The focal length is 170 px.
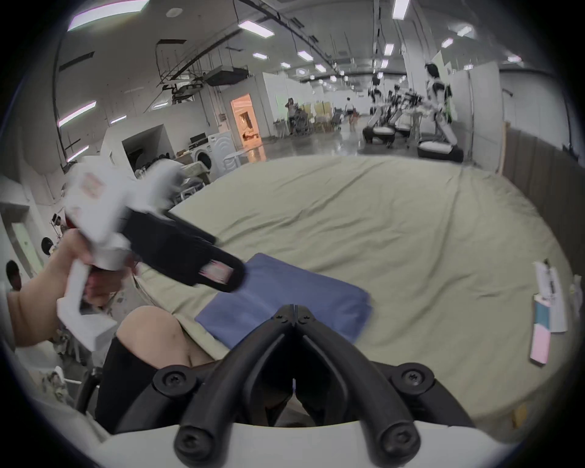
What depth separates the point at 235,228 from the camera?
51.3 cm

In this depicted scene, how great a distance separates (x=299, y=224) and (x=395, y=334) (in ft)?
1.13

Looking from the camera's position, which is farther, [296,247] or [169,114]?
[169,114]

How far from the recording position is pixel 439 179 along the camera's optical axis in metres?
0.55

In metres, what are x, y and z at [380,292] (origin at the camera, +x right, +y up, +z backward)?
(0.149, -0.098, -0.259)

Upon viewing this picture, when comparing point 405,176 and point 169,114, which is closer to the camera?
point 405,176

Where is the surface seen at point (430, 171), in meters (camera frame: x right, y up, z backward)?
(0.657, 0.300, -0.622)

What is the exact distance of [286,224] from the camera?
472mm

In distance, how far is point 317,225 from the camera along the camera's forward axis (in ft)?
1.46

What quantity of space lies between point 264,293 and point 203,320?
0.424ft

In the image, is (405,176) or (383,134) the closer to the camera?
(405,176)

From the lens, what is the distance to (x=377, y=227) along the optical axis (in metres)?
0.39

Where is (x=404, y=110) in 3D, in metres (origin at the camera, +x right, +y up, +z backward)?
(2.975, 3.283, -3.169)

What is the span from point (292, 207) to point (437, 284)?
446mm

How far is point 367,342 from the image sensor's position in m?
0.20

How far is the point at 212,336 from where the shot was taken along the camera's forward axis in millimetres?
248

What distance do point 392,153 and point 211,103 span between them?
7.56 metres

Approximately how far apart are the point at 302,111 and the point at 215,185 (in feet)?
21.45

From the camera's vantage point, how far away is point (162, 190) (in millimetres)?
146

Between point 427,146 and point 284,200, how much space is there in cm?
241.8

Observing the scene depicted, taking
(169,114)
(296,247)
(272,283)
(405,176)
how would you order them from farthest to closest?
1. (169,114)
2. (405,176)
3. (296,247)
4. (272,283)

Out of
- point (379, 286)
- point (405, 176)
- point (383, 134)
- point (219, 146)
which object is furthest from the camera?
point (383, 134)

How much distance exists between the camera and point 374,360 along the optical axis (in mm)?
176
